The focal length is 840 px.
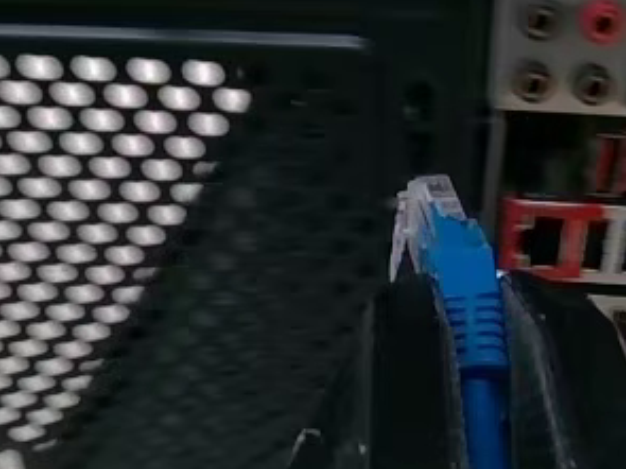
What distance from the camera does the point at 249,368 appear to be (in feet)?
0.65

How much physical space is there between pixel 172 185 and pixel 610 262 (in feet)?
0.31

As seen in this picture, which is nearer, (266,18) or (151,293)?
(266,18)

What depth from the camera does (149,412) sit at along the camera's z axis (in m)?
0.21

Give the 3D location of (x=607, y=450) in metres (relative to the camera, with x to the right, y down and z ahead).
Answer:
(0.023, 0.017, 0.063)

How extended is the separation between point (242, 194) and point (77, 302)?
0.05m

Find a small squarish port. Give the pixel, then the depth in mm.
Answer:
(544,238), 178 mm

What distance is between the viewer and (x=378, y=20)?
0.507 ft

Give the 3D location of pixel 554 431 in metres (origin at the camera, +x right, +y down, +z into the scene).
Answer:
(0.019, 0.016, 0.065)

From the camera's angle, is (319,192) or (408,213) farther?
(319,192)

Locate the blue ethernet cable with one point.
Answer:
[470,355]

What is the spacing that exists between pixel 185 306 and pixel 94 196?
32 mm

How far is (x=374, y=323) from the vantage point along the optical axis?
79mm

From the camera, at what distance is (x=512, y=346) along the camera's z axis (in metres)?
0.08

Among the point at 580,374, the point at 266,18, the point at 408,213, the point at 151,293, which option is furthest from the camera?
the point at 151,293

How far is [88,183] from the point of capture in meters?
0.18

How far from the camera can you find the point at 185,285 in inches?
7.39

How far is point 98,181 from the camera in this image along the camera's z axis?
17.6 centimetres

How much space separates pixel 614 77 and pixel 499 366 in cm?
9.7
